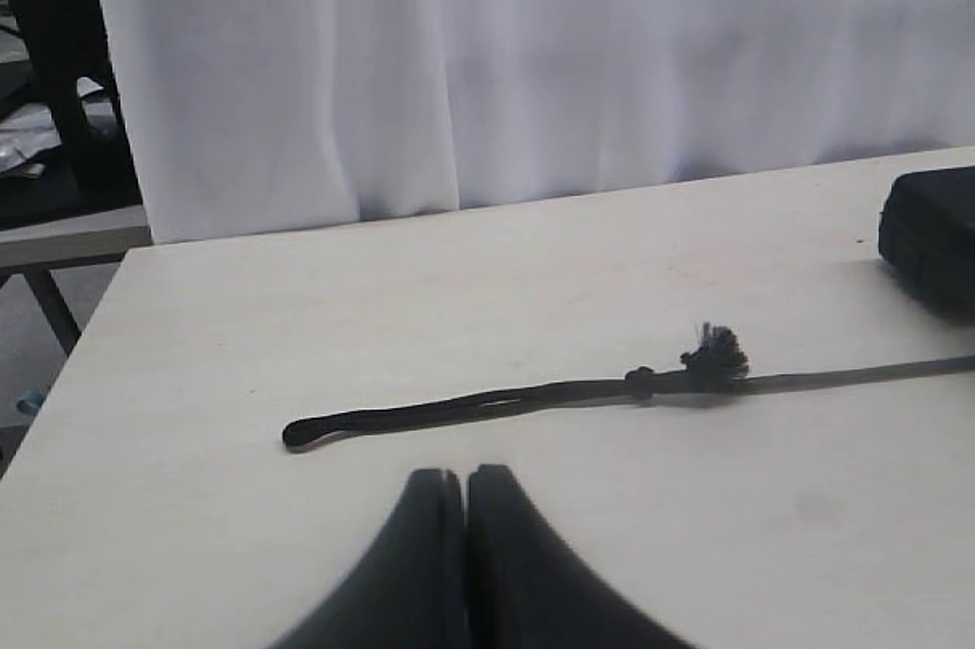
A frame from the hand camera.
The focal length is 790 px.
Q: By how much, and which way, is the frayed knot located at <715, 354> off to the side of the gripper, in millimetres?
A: 145 to the right
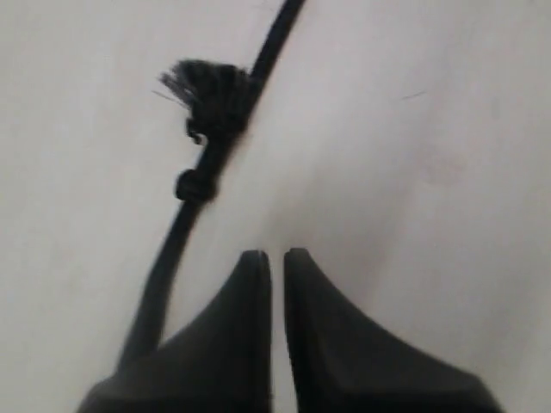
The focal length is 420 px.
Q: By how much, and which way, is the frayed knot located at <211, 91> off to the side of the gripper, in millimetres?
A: 32 to the left
